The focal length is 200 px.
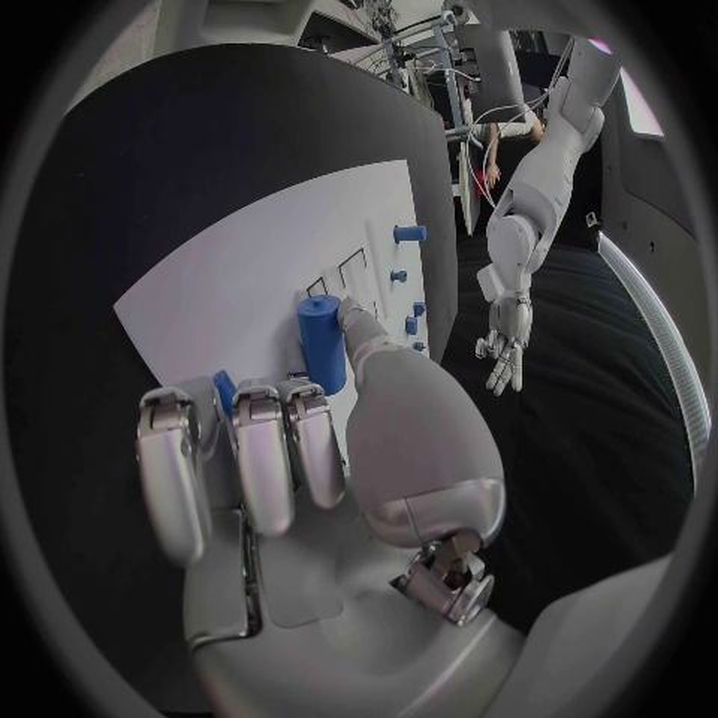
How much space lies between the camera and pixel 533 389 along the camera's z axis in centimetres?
75.5

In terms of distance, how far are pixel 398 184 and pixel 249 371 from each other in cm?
29.7

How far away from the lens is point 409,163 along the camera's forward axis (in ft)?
0.952

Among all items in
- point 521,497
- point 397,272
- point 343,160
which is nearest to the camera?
point 343,160

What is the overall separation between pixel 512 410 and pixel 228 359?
1.055 metres

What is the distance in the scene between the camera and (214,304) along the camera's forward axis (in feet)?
0.366

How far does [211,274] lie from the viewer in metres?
0.107

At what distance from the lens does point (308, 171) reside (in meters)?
0.150

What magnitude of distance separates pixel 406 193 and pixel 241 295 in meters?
0.293

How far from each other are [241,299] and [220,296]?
15 mm

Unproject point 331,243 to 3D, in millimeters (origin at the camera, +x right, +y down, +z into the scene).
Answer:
(-21, -88, 181)

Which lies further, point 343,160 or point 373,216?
point 373,216

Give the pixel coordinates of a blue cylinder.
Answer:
(317, 341)

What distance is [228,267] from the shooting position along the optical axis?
0.115 metres

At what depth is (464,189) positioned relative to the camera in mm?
1138

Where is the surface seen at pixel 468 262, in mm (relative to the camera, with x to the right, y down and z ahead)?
(1206, -799, 1813)

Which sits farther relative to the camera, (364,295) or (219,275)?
(364,295)

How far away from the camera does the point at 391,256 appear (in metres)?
0.261
